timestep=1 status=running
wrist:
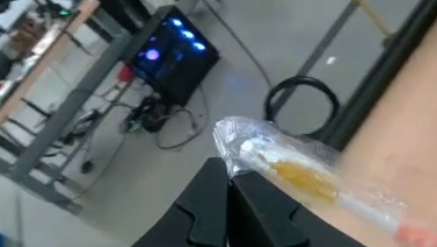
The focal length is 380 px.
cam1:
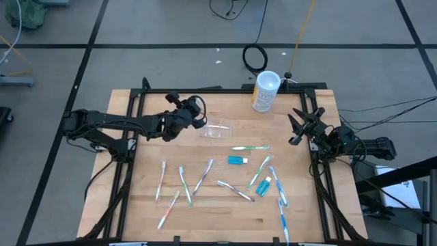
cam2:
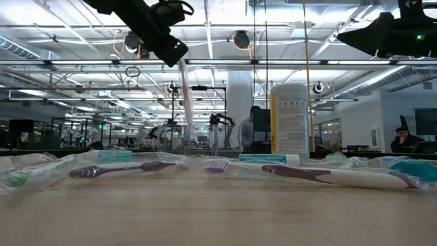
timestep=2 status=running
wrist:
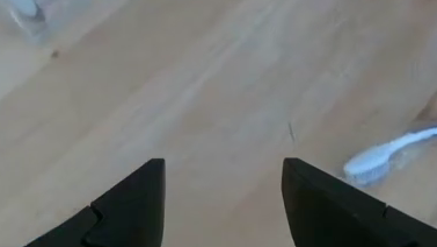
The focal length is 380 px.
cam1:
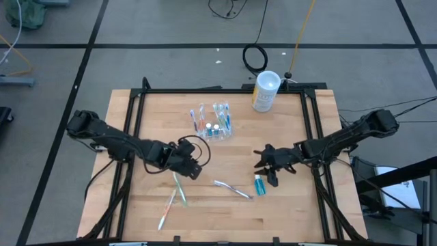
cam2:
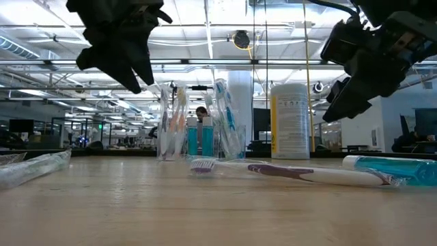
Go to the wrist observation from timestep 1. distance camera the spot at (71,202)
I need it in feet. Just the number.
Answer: 8.5
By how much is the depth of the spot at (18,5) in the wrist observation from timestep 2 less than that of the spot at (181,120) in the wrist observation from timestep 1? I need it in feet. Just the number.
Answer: 7.2
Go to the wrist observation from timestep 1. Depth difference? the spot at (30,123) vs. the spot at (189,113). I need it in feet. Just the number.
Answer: 2.2
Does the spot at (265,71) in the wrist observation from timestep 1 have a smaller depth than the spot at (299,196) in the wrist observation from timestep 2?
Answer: No
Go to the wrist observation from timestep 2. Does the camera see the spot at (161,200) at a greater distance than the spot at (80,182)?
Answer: No
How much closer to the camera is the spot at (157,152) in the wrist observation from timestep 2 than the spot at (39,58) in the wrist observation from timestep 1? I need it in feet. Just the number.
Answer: 6.7
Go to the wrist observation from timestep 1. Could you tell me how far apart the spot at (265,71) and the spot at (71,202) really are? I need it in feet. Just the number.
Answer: 5.3
